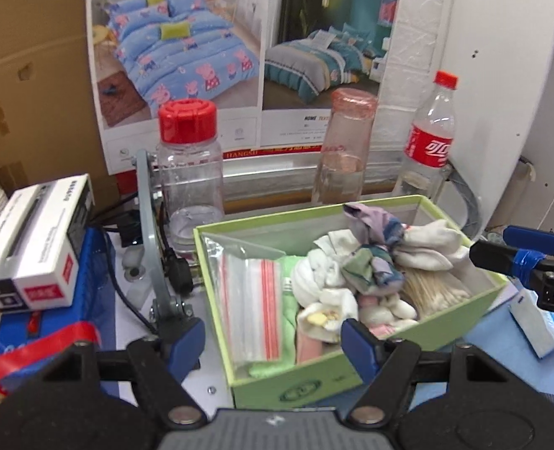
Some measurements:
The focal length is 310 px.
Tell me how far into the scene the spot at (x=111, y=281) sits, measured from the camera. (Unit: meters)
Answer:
Close to 0.288 m.
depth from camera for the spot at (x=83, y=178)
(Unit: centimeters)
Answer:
The camera is 28.7 cm from the spot at (x=83, y=178).
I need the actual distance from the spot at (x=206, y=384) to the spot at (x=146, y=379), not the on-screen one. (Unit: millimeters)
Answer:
Just about 210 mm.
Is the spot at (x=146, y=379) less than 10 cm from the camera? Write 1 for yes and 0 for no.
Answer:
1
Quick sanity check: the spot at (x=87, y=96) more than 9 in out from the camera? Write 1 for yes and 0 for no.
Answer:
1
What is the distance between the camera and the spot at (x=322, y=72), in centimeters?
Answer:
Looks like 39.5 cm.
